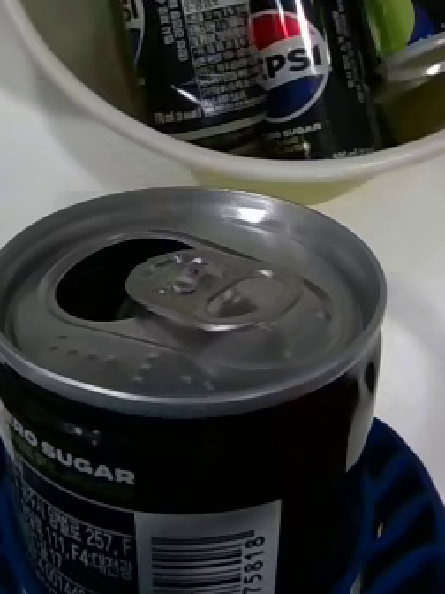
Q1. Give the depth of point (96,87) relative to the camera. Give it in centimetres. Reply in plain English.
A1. The depth of point (96,87) is 26.0 cm.

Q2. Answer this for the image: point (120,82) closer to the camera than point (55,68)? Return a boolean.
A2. false

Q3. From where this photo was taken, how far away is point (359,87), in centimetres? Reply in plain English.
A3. In this image, the depth of point (359,87) is roughly 26.4 cm.

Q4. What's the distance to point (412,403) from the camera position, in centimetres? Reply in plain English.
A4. In camera coordinates, point (412,403) has a depth of 41.4 cm.

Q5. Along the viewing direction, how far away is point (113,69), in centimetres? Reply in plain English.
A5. The camera is separated from point (113,69) by 29.1 cm.

